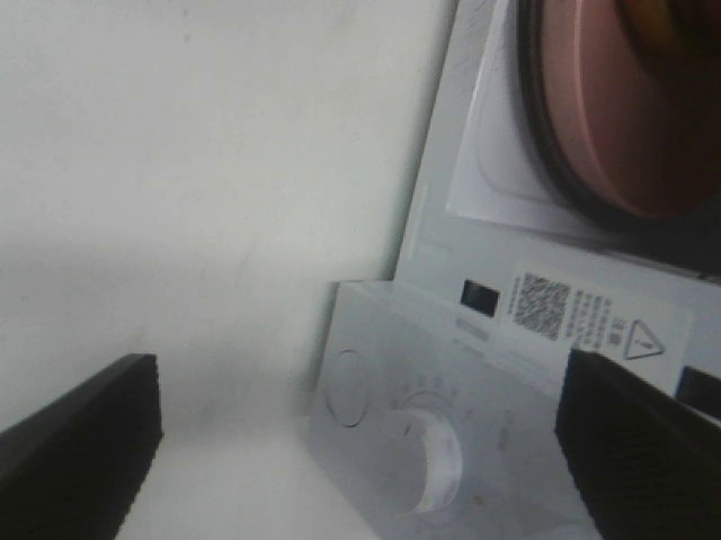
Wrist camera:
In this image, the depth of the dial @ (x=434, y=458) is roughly 20.5 cm.
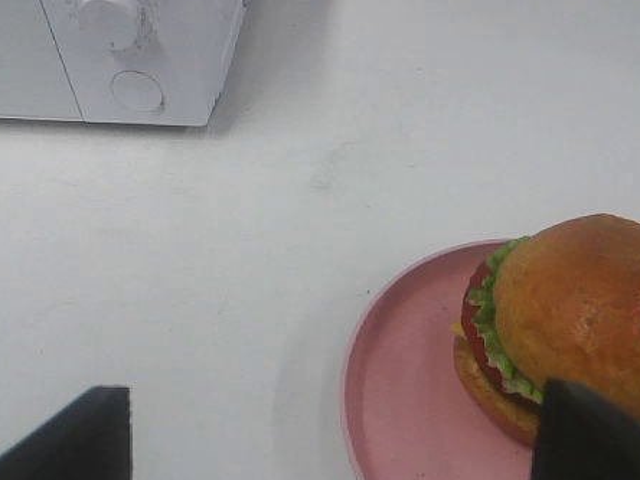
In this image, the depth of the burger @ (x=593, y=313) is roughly 30.8 cm.
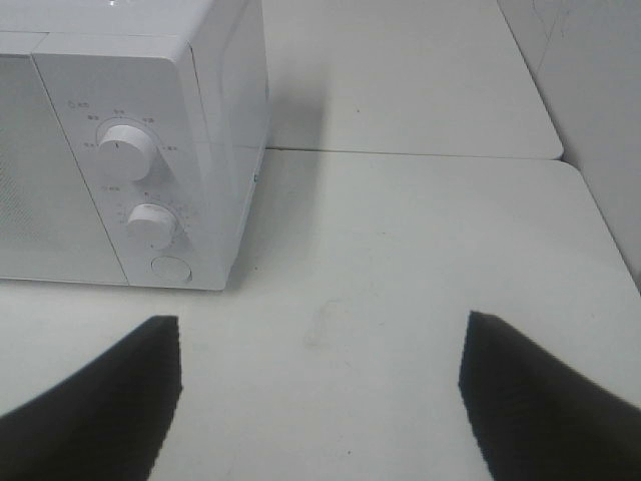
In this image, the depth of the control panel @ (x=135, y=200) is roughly 39.8 cm.
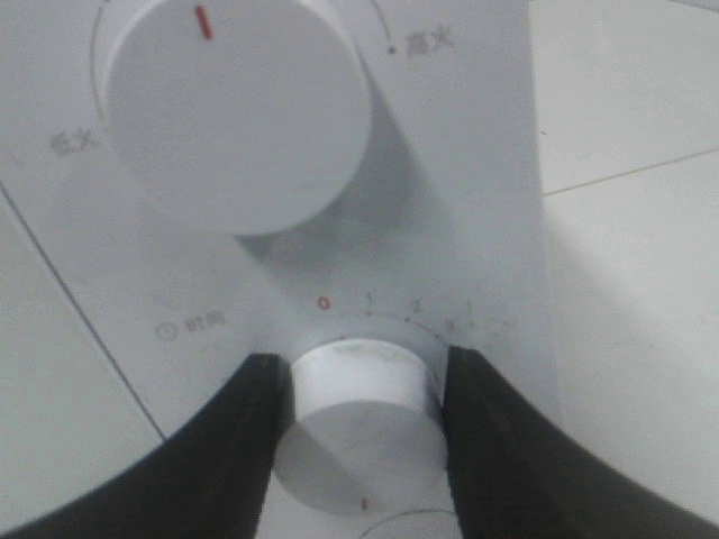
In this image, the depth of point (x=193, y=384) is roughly 12.6 cm.
